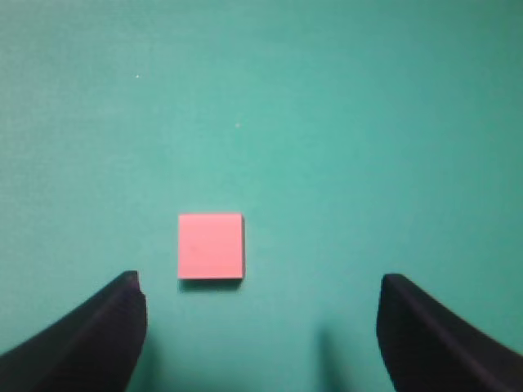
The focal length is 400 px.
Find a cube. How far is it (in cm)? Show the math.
Position in the image: (209, 237)
Endpoints: (179, 246), (243, 246)
Size in the image = 243 - 179 = 64 px
Physical size ≈ 3.1 cm
Distance = focal length × physical size / size in the image = 400 × 3.1 / 64 = 19.4 cm
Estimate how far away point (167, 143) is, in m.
0.236
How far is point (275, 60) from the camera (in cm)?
24.6
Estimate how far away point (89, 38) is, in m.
0.249
